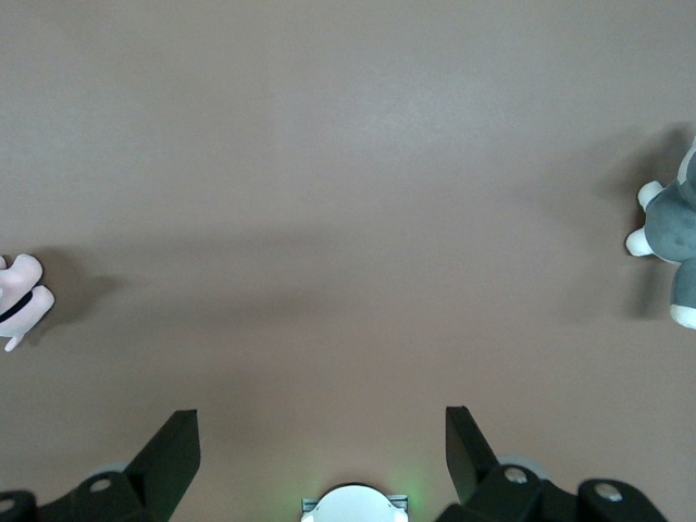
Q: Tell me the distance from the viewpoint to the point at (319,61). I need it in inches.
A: Somewhere near 22.8 inches.
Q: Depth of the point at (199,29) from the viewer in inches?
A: Estimated at 22.4 inches.
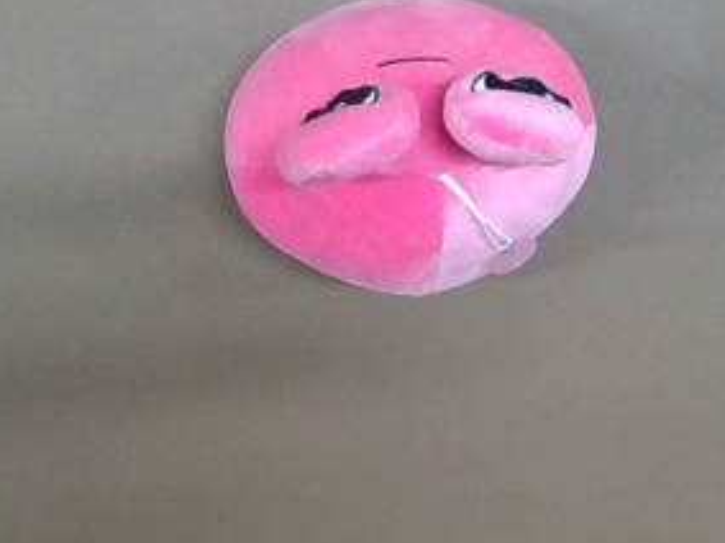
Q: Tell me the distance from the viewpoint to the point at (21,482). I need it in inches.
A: Somewhere near 25.7 inches.
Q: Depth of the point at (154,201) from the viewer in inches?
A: Estimated at 23.8 inches.
